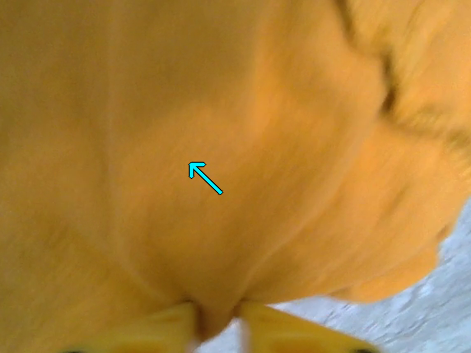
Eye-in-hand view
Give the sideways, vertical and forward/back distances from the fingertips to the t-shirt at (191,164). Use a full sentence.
Measured from the fingertips in the gripper frame, the t-shirt at (191,164) lies 0.7 centimeters to the left, 4.3 centimeters up and 1.0 centimeters forward.

